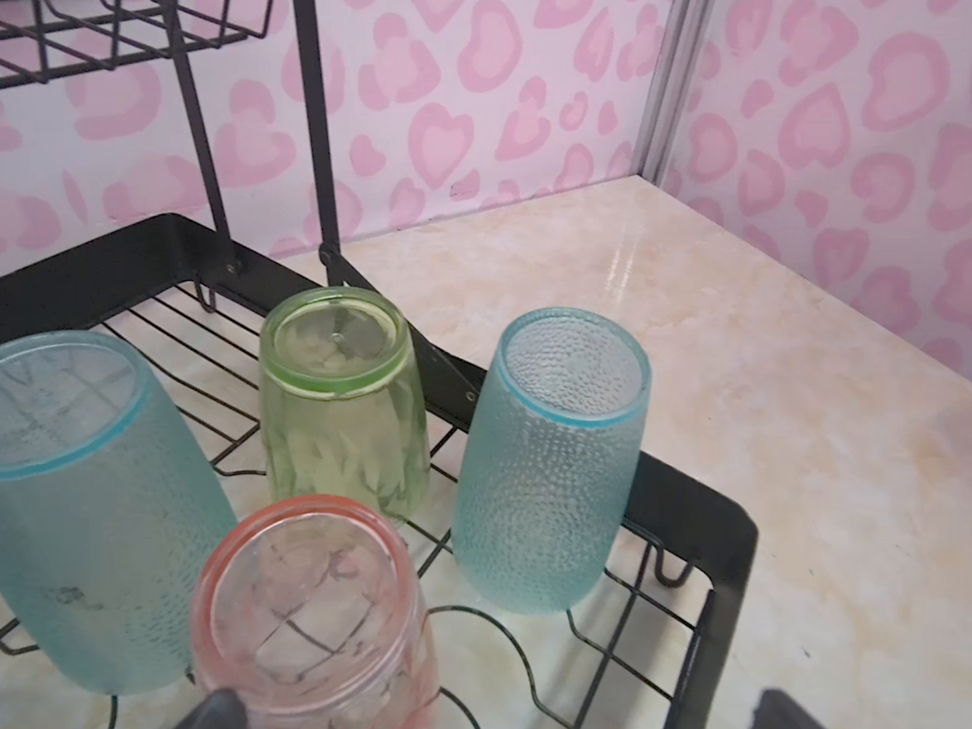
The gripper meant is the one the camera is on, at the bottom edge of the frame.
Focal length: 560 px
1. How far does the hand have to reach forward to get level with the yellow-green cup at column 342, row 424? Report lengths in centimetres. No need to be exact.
13 cm
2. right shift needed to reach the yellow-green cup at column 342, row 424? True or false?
False
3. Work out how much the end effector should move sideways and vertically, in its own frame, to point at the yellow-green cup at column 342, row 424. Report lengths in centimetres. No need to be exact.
6 cm to the left and 2 cm down
